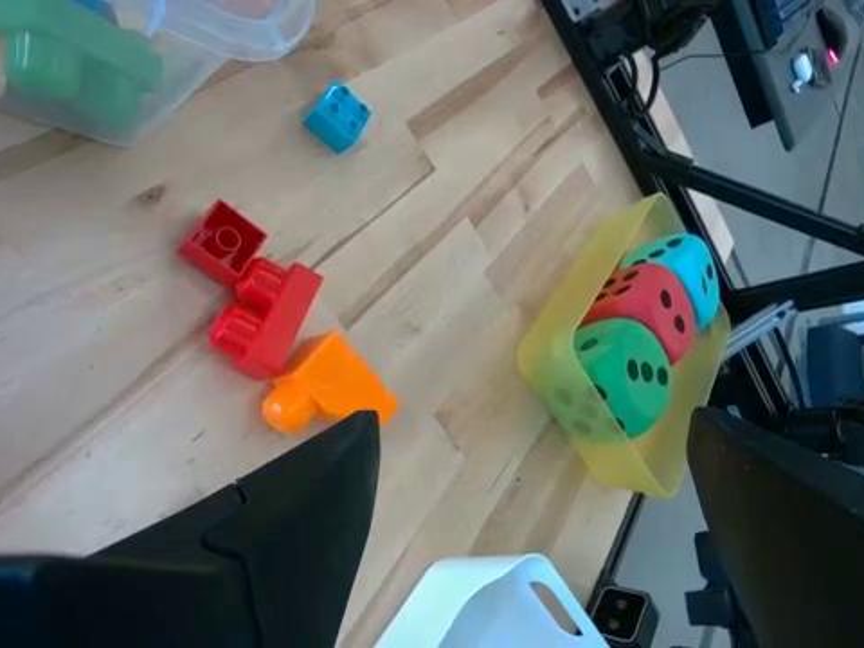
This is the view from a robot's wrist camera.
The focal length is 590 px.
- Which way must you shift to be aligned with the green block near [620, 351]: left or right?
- right
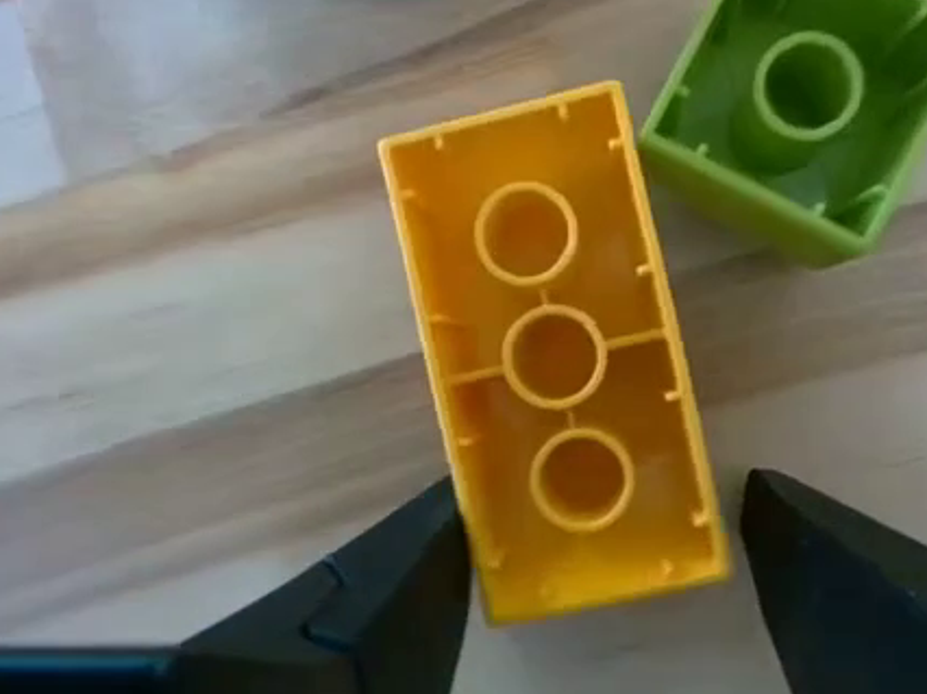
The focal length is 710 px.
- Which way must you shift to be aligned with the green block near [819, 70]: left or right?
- right
